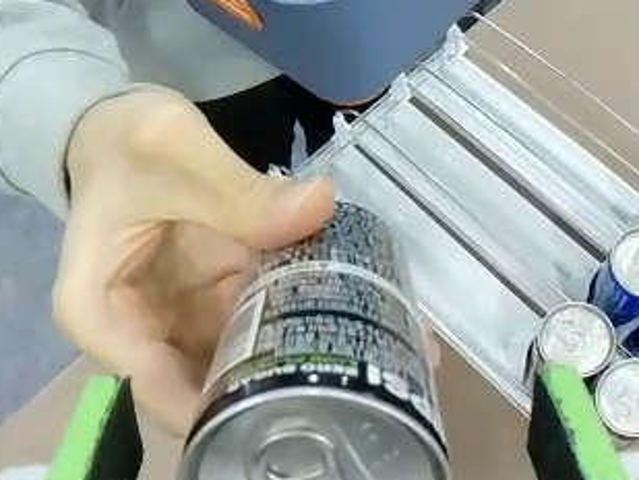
Kindly provide the distance between point column 1, row 342 and point column 561, row 478. [inches] Leave out the unit.

67.5

Of the two, point column 178, row 195 and point column 1, row 342, which is closest to the camera?

point column 178, row 195

Measure how much further back point column 367, row 123 is relative to point column 98, row 129. [inches] Leave out the unit.

17.6

Can you see whether point column 27, row 439 or point column 309, row 27 is farther from the camera?

point column 27, row 439

Estimate the distance from the camera to point column 561, row 478. [inches] Leave out the unit.

4.9

What is the distance between point column 309, row 27 and point column 27, row 439, measured point to point? [inches] Leave out the unit.

18.3

